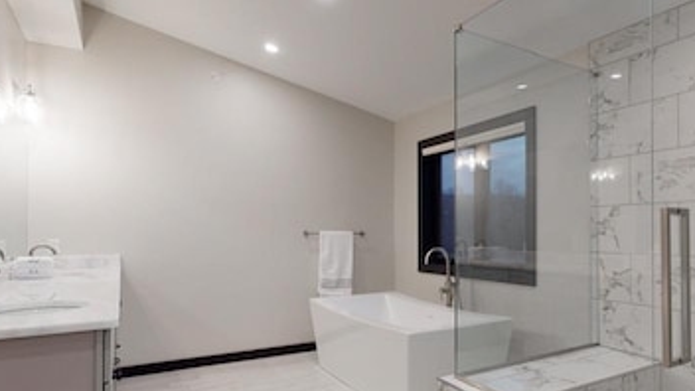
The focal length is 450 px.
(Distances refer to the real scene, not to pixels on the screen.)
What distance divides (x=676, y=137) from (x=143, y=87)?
158 inches

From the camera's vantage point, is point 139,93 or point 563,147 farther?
point 139,93

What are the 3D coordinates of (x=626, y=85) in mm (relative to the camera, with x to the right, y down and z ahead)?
(1689, -667, 2454)

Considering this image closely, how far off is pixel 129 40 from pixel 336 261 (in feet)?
8.22

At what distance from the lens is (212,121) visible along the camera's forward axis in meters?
4.41

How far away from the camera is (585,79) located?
106 inches

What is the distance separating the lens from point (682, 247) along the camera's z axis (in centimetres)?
154

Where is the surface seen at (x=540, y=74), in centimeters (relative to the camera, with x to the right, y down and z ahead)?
(129, -80, 283)

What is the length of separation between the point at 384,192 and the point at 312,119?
103 cm

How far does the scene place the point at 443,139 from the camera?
4155mm

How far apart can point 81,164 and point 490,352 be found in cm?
340

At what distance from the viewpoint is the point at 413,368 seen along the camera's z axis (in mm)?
2710

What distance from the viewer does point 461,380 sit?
2123 mm

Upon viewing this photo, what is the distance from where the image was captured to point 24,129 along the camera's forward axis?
12.2ft

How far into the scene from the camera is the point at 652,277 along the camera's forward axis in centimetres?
222

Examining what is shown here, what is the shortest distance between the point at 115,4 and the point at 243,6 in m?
1.15

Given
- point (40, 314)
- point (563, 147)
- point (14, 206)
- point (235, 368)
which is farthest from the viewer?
point (235, 368)

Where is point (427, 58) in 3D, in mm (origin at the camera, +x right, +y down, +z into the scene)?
(657, -1045, 3483)

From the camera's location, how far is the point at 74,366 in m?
1.62

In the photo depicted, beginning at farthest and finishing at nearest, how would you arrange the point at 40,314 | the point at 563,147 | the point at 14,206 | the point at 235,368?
the point at 235,368, the point at 14,206, the point at 563,147, the point at 40,314

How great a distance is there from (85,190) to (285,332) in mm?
1973

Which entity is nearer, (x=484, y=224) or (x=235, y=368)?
(x=484, y=224)

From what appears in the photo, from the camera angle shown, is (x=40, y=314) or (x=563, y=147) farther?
(x=563, y=147)
